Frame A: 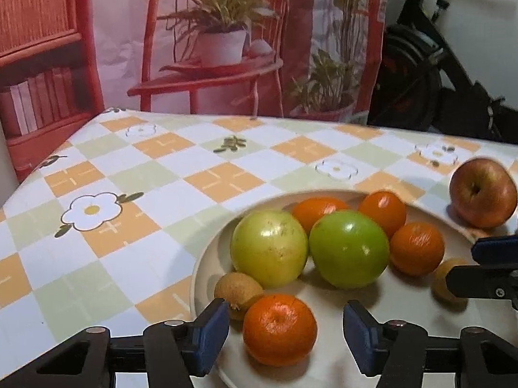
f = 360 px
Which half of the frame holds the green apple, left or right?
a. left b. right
b.
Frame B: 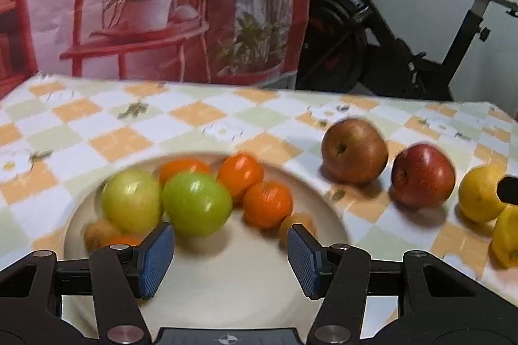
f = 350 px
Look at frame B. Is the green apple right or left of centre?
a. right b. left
b.
